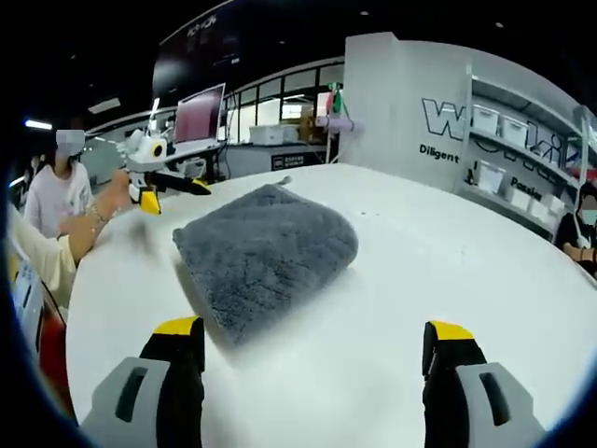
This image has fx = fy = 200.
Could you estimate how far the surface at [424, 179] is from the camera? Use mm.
2144 mm, roughly.
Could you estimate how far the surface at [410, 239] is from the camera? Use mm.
328 mm, roughly.
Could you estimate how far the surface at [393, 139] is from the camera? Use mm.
2181 mm, roughly.
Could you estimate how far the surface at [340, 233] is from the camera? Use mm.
208 mm, roughly.
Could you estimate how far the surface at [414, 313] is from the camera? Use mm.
182 mm, roughly.
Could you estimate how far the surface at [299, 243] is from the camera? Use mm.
185 mm, roughly.
